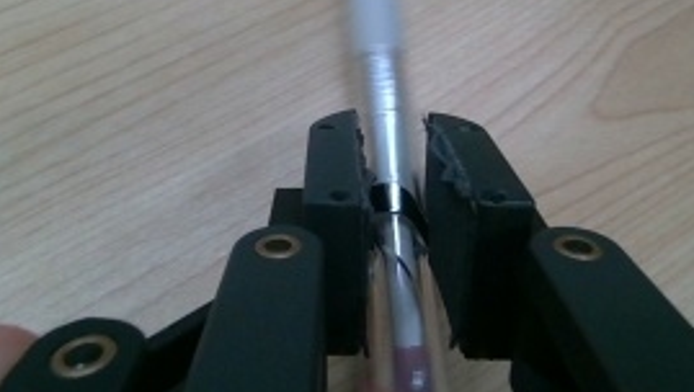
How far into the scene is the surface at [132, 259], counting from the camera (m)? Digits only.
0.108
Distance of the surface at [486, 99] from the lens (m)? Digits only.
0.125
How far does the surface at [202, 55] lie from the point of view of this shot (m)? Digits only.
0.123
